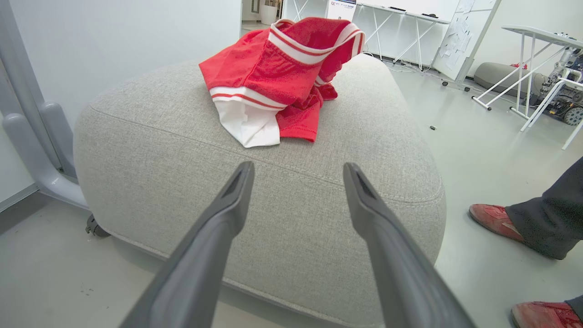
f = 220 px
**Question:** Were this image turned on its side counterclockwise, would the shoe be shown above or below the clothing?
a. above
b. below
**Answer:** a. above

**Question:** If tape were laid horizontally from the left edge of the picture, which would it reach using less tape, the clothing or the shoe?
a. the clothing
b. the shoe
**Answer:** a. the clothing

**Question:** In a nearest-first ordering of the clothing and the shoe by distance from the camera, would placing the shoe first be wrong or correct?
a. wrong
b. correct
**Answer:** a. wrong

